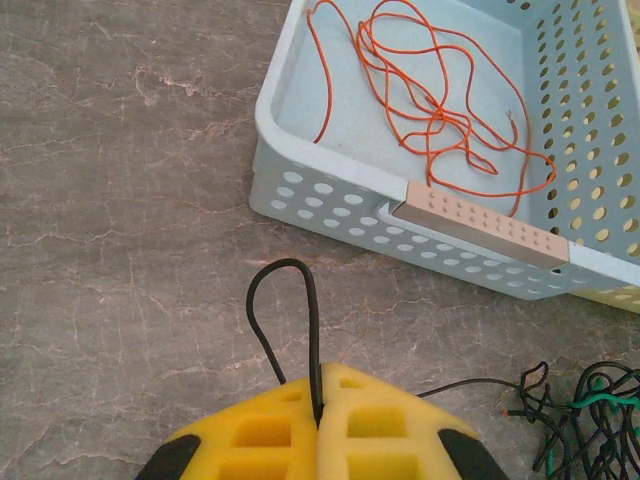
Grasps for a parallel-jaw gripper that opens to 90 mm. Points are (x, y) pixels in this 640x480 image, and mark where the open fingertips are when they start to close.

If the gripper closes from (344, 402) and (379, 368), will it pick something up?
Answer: No

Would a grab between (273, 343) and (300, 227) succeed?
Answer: No

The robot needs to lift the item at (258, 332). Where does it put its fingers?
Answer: [[267, 321], [321, 318]]

